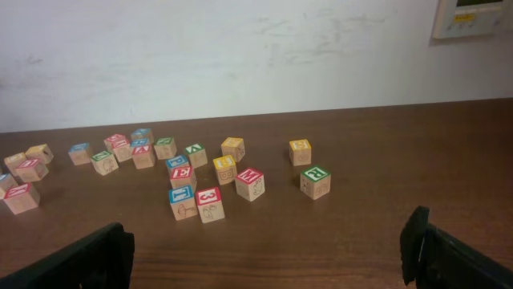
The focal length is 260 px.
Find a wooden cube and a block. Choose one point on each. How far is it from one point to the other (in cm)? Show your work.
Wooden cube: at (316, 177), depth: about 34.6 cm
Block: at (209, 201), depth: about 32.8 cm
Gap across the image: about 14.2 cm
Depth gap = 34.6 - 32.8 = 1.8 cm
Total distance = sqrt(gap across the image^2 + depth gap^2) = sqrt(14.2^2 + 1.8^2) = 14.3 cm
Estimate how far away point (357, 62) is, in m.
0.557
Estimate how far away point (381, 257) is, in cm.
26.9
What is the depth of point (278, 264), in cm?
27.3
